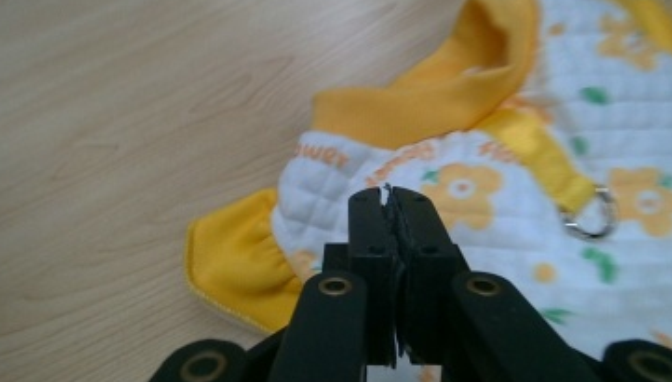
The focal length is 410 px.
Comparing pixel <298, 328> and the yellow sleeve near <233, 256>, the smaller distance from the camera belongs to pixel <298, 328>.
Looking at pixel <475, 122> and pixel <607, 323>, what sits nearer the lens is pixel <607, 323>.
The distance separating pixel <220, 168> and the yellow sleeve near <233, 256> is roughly 5.7 centimetres.
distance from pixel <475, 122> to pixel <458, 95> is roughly 1.3 centimetres
